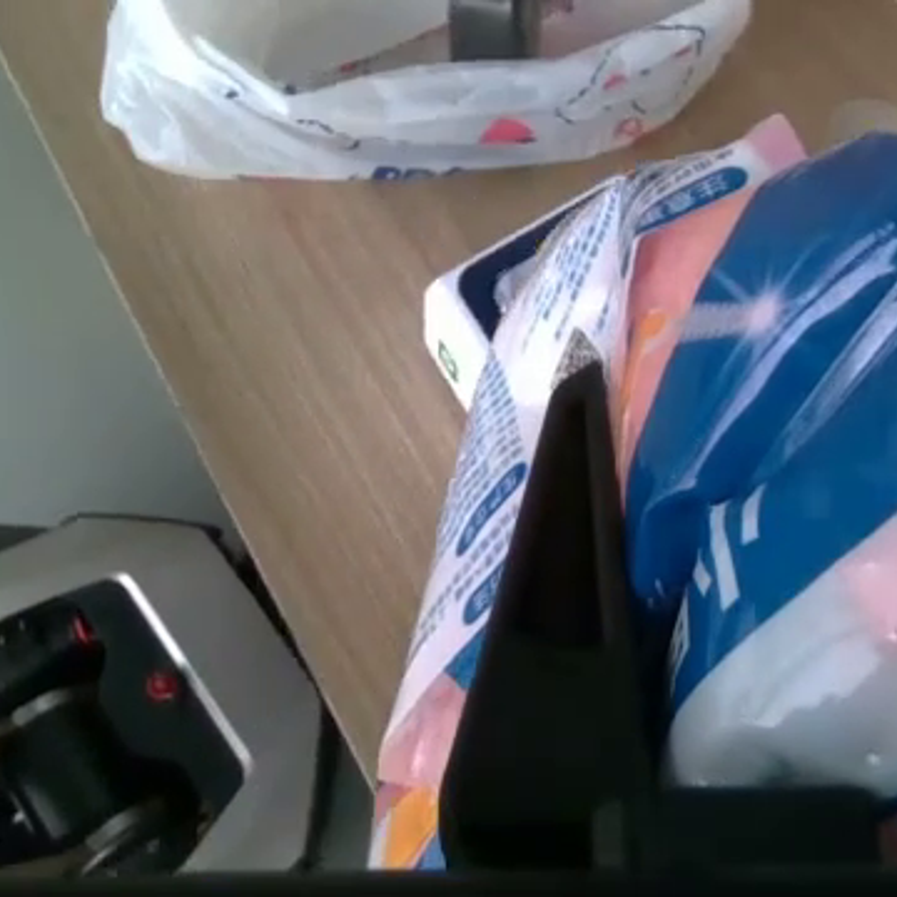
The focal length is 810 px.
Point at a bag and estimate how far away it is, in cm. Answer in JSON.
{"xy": [225, 110], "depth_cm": 35.9}
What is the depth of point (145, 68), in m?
0.354
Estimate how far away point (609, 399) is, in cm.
9.6
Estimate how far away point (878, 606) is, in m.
0.063
